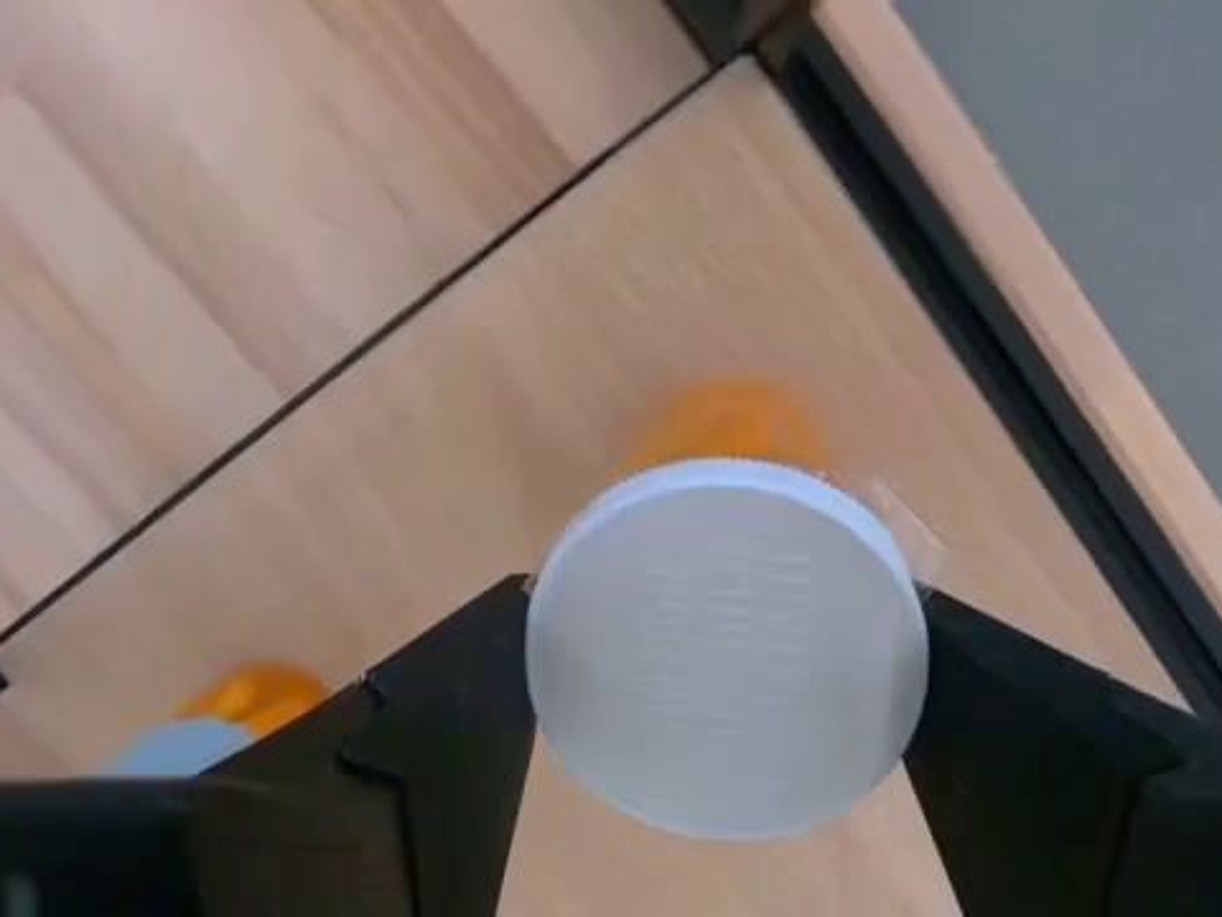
Side to side, the width of the white cap is about 4.5 centimeters.
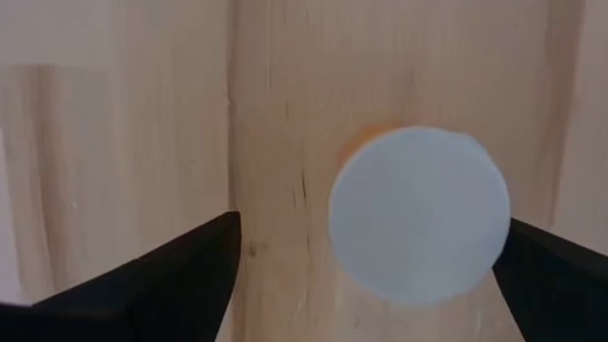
Side to side, the width of the upright orange medicine bottle is about 4.5 centimeters.
